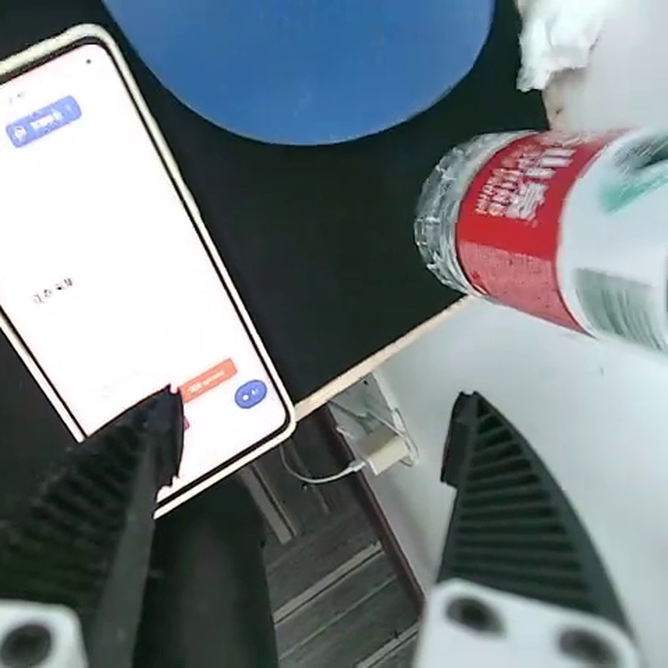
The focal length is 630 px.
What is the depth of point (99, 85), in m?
0.203
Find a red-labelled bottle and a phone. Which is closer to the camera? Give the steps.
Red-labelled bottle: pixel (564, 237), depth ≈ 17.9 cm
Phone: pixel (70, 237), depth ≈ 21.1 cm
Compare the depths: 17.9 < 21.1
Closer: red-labelled bottle
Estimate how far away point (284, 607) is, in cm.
127.6
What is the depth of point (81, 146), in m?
0.206
